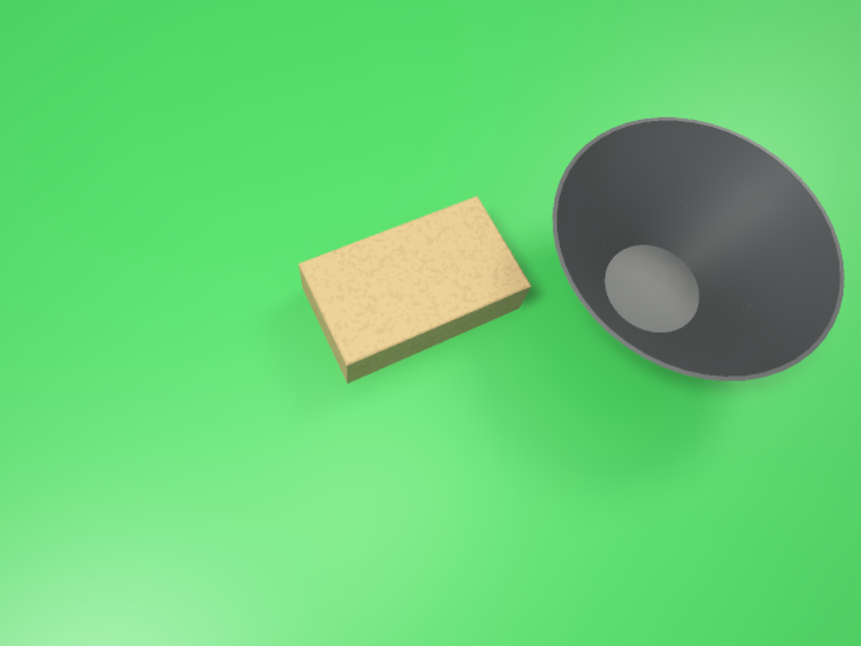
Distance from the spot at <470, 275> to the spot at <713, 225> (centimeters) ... 15.0
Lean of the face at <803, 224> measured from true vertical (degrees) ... 36
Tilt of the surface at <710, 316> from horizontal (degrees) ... 51
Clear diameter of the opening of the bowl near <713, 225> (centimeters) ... 14.5
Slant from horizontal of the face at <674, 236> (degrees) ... 51
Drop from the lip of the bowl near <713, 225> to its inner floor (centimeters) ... 5.7
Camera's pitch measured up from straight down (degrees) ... 24
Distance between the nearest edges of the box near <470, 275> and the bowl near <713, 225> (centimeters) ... 2.3
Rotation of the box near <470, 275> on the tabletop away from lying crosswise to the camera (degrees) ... 27
